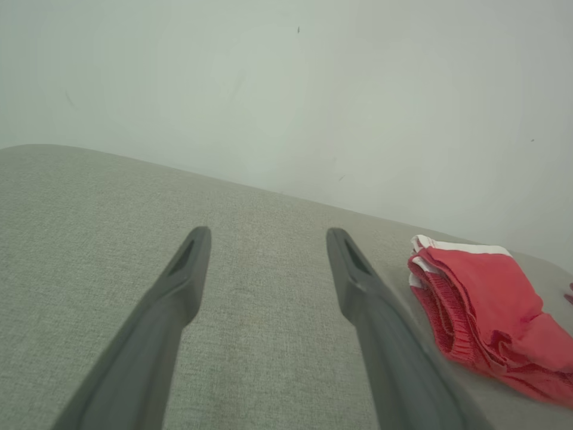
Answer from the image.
Relative to the camera, is the wall at (258,89) farther off than point (5,250)? Yes or no?
Answer:
Yes
Please tell me the depth of point (428,68) as seen from the camera.
Answer:
596 mm
Hey, which is nearer the camera, point (198,197) or point (77,104)?
Answer:
Point (198,197)
